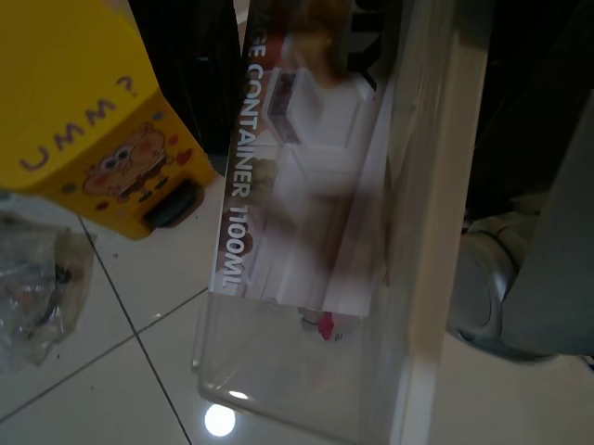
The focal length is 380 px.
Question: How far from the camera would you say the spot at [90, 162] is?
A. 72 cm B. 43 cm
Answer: B.

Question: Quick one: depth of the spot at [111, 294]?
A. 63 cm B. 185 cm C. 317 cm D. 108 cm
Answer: A.

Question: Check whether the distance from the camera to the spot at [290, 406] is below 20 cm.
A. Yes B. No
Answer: A.

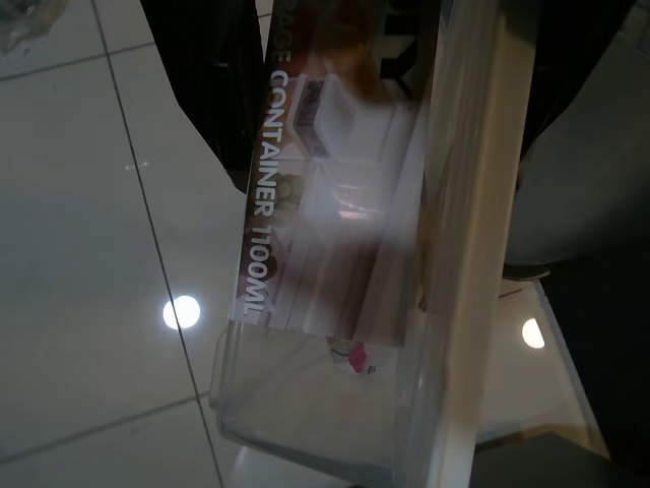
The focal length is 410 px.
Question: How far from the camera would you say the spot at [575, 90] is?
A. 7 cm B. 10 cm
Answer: A.

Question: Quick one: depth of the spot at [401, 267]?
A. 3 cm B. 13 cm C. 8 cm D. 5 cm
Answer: C.

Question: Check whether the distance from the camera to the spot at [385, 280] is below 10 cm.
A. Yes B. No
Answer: A.

